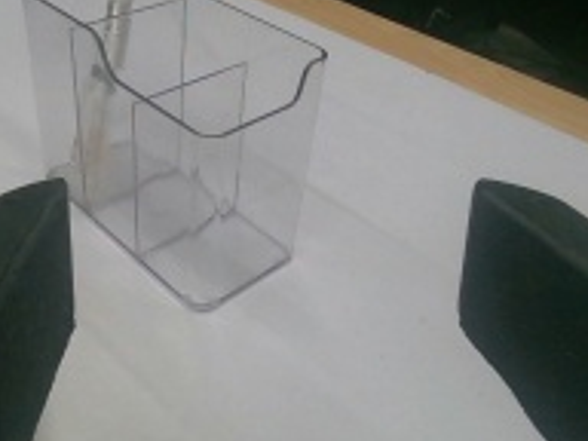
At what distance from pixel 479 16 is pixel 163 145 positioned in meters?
2.166

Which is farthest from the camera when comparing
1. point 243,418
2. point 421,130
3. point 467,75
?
point 467,75

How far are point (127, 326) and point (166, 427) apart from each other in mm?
49

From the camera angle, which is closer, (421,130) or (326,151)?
(326,151)

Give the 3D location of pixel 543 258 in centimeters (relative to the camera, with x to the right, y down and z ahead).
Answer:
(3.0, 0.4, 8.6)

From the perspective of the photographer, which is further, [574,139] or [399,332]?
[574,139]

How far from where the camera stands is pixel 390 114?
0.427 m

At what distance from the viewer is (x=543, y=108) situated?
0.495m

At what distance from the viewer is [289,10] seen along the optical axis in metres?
0.589

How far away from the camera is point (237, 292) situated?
287 millimetres

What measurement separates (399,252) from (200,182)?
5.00 inches

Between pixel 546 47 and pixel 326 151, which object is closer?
pixel 326 151

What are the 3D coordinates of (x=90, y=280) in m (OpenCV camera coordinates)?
(-0.088, 0.026, 0.280)

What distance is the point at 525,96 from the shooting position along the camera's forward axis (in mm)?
506

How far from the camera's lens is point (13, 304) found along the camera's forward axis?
0.069 m

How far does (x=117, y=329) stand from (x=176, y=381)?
0.034 meters

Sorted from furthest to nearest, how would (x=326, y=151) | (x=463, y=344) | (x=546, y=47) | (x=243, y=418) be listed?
(x=546, y=47) → (x=326, y=151) → (x=463, y=344) → (x=243, y=418)

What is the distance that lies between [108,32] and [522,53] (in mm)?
2058

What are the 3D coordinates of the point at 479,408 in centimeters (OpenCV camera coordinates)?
(6.6, 6.9, 26.0)

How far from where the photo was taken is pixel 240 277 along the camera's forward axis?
285 mm

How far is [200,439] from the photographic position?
0.756 ft

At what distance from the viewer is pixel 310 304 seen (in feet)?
0.947

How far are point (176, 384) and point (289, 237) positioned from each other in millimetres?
86
